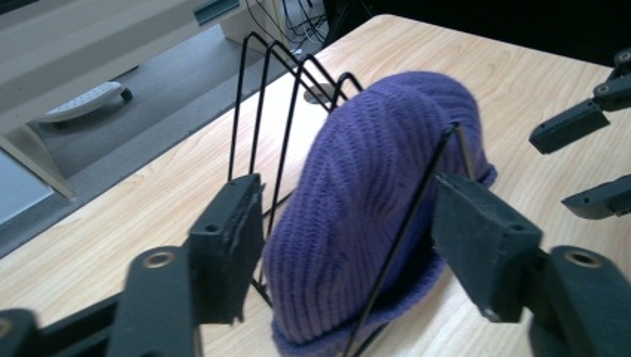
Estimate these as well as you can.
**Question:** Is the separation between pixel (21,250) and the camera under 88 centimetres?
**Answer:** Yes

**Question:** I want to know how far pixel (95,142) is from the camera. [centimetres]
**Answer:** Around 145.3 centimetres.

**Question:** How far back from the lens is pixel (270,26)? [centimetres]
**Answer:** 157.4 centimetres.

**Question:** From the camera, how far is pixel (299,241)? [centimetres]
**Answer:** I'd say 15.1 centimetres.

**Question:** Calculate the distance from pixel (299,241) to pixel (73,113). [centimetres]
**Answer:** They're about 178.9 centimetres apart.

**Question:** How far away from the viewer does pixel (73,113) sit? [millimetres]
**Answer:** Depth: 1499 millimetres.

